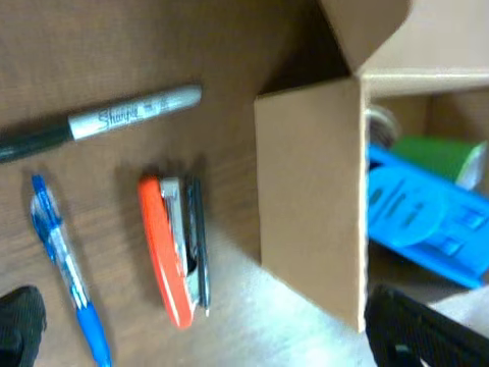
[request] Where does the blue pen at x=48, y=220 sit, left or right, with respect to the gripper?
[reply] left
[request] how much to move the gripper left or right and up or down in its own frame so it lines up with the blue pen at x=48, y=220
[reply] left 9.7 cm; down 3.6 cm
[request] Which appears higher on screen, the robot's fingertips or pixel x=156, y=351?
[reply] the robot's fingertips
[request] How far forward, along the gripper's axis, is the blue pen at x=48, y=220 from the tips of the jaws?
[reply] roughly 9.9 cm
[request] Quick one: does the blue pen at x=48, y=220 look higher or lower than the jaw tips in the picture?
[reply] higher
